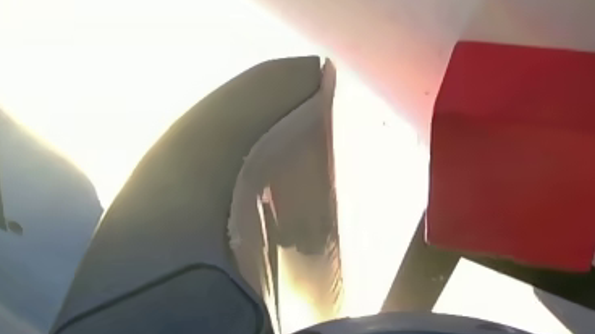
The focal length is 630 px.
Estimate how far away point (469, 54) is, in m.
0.166
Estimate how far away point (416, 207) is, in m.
0.208
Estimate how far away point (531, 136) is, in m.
0.136
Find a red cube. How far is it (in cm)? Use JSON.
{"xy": [524, 131], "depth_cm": 13.6}
